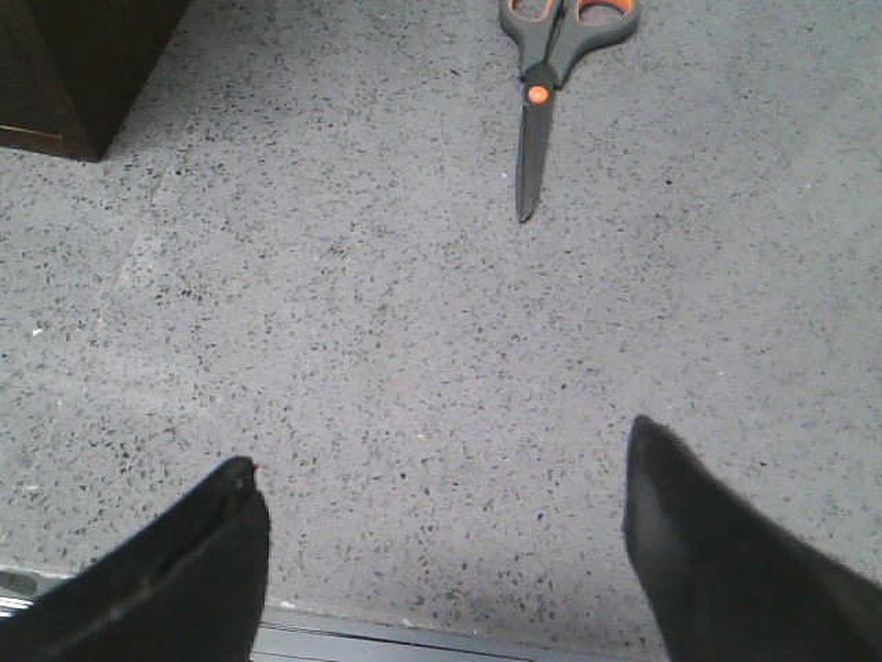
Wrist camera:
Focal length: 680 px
> Does the robot need to move its hand up or down, as its camera sees things, to point at the scissors at pixel <550, 83>?
up
> Does the scissors at pixel <550, 83> lie left or right of the jaws?
right
> Distance the end effector must still advance to draw level with the scissors at pixel <550, 83>? Answer in centimetres. Number only.
27.6
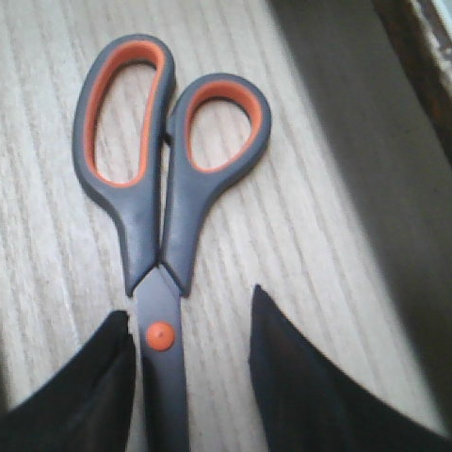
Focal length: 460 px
> Does the robot need to move its hand up or down, as its camera sees things, to point at the scissors at pixel <140, 209>?
up
> Does the scissors at pixel <140, 209> lie left or right of the jaws?
left
> Distance the end effector must still advance to draw level with the scissors at pixel <140, 209>? Answer in centimetres. Number only.
6.5
